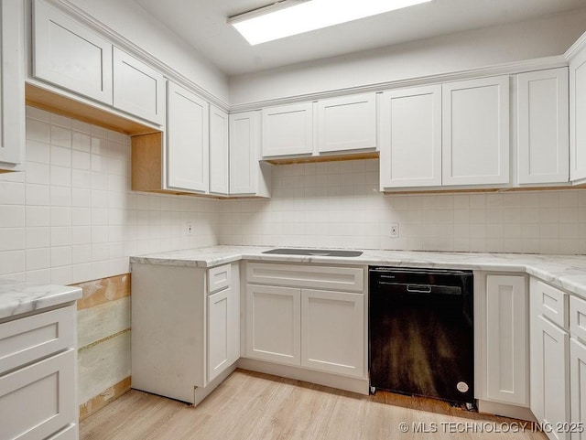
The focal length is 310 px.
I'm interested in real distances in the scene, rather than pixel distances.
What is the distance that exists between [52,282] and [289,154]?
1.80 meters

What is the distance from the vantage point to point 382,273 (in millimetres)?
2031

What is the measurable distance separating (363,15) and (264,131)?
44.2 inches

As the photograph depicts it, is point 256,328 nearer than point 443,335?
No

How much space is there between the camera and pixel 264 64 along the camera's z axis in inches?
106

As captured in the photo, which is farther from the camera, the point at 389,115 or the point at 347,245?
the point at 347,245

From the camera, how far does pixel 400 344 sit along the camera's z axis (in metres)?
1.99

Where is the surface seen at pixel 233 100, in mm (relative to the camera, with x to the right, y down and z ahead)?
(-554, -1126, 2906)

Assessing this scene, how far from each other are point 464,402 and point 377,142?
1816 millimetres

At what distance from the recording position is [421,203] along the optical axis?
2.53 metres

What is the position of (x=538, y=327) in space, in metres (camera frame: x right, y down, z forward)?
(1.32, 0.58, 1.66)

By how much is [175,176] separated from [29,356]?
4.44 ft

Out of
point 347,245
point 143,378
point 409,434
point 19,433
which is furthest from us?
point 347,245

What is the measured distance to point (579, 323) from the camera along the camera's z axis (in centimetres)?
131

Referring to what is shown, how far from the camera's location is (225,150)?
280 cm

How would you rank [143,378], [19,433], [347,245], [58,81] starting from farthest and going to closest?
[347,245] > [143,378] > [58,81] > [19,433]

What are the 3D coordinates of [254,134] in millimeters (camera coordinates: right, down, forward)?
(-344, -760, 2734)

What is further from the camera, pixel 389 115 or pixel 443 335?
pixel 389 115

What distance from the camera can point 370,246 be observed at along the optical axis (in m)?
2.66

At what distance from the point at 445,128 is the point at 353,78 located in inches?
32.9

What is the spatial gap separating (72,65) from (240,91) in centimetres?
156

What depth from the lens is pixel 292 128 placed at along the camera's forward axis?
2594 millimetres

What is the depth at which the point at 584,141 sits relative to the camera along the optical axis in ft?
5.84
